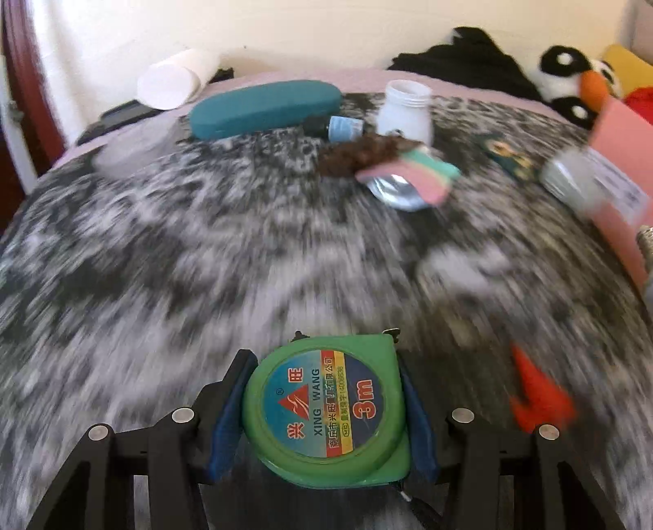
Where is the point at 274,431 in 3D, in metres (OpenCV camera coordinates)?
(-0.016, 0.053, 0.072)

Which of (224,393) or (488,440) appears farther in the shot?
(224,393)

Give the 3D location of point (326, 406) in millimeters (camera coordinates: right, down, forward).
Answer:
(2, 44, 76)

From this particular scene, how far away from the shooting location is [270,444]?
70mm

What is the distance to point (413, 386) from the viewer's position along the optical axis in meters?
0.078

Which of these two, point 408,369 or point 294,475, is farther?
point 408,369

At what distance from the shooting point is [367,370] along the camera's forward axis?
8.4cm

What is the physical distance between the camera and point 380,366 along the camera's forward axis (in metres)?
0.086

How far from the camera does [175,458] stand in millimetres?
48

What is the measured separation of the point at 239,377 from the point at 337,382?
0.036 meters

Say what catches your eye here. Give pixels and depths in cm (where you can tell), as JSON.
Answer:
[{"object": "green tape measure", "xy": [325, 410], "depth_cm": 7.5}, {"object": "mottled blanket", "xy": [204, 261]}, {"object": "teal case", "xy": [265, 108]}]

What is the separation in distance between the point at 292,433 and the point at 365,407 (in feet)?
0.083

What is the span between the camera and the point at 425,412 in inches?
2.59

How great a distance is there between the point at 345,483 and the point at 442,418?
0.123ft

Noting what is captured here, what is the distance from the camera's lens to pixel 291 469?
63 millimetres

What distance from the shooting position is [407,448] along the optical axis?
7.0cm
